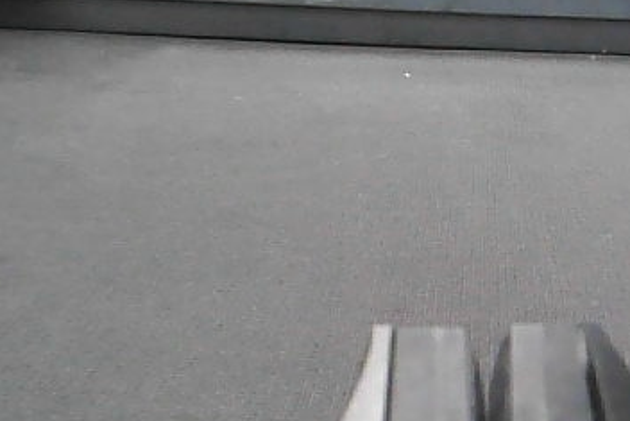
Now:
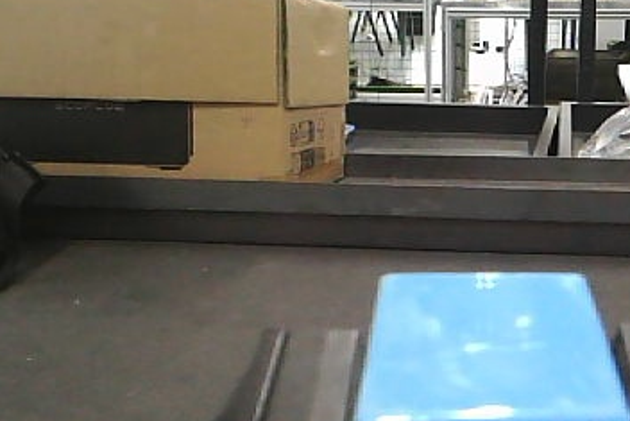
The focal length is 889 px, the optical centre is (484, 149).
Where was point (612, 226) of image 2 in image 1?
[534, 19]
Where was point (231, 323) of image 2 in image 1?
[131, 89]
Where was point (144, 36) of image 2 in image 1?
out of view
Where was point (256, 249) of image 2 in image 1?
[160, 39]
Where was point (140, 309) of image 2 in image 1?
[30, 78]
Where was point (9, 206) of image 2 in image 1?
out of view
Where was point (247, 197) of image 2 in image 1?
out of view
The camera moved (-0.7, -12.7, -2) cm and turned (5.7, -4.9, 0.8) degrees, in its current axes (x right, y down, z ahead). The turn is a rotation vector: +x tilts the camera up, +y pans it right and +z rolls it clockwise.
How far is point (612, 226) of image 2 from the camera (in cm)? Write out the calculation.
Match in image 1: (534, 19)
Lens distortion: small
With the camera's turn undone = (534, 19) rotated by (-5.7, 4.9, -0.8) degrees = (609, 106)
Parallax in y = 106 - 226 = -120 px
Pixels from centre = 106 - 149 = -43 px
Depth = (focal length * move down - pixels from centre * move ahead) / parallax = (889 * (-12.7) - (-43) * (-2)) / (-120) = (-11290.3 - 86) / (-120) = -11376.3 / (-120) = 94.8 cm
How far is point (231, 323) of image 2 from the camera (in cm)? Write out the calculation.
Match in image 1: (131, 89)
Lens distortion: small
With the camera's turn undone = (131, 89) rotated by (-5.7, 4.9, -0.8) degrees = (217, 182)
Parallax in y = 182 - 323 = -141 px
Pixels from centre = 182 - 149 = 33 px
Depth = (focal length * move down - pixels from centre * move ahead) / parallax = (889 * (-12.7) - 33 * (-2)) / (-141) = (-11290.3 - (-66)) / (-141) = -11224.3 / (-141) = 79.6 cm
